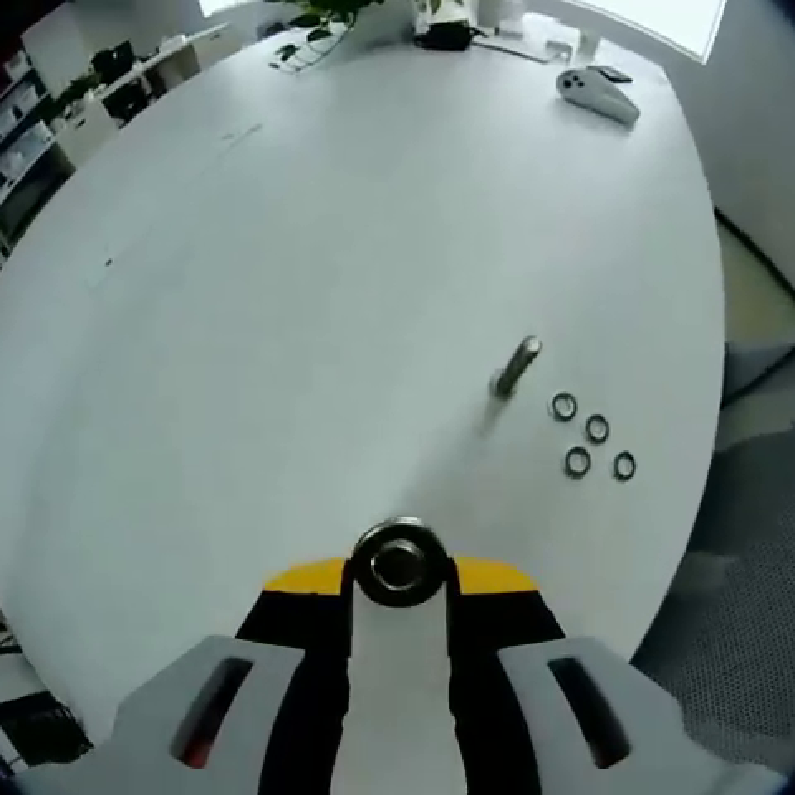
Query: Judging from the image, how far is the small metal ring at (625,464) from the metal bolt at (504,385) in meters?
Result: Approximately 0.099 meters
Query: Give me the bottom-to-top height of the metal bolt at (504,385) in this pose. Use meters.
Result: Approximately 0.062 meters
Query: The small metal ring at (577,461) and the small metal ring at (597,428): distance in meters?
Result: Approximately 0.026 meters
